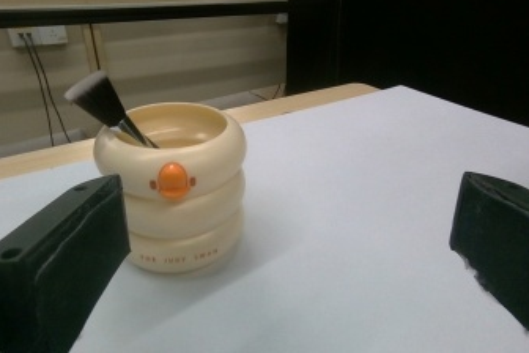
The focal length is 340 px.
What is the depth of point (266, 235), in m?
0.283
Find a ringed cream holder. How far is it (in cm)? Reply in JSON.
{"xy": [184, 182], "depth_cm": 19.8}
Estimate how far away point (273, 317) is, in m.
0.217
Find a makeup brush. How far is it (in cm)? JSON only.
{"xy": [92, 93], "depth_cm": 19.8}
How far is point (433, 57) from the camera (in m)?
1.165
